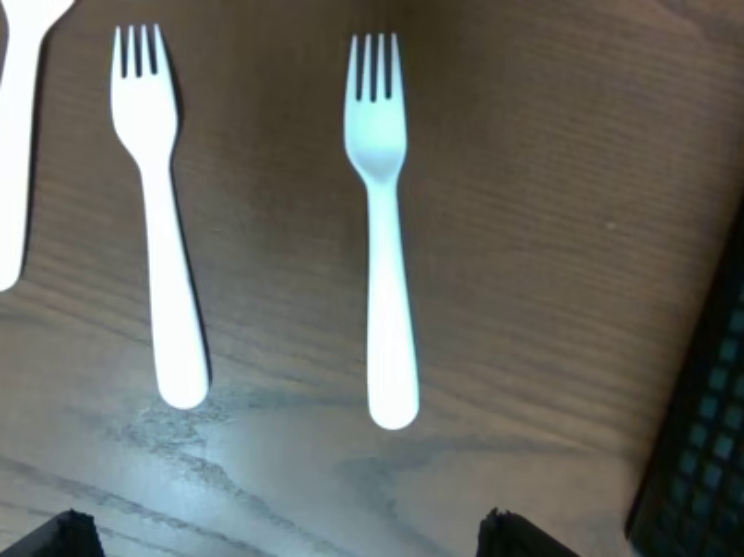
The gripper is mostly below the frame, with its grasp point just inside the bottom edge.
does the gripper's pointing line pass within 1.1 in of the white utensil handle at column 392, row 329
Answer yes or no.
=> no
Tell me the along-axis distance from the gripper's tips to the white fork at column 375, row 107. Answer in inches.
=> 7.4 in
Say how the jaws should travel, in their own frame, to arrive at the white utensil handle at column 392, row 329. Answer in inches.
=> 1.9 in to the right, then 1.6 in down, then 6.4 in forward
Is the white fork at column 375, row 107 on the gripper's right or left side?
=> right
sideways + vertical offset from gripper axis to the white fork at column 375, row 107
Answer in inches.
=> 1.5 in to the right, then 1.9 in up
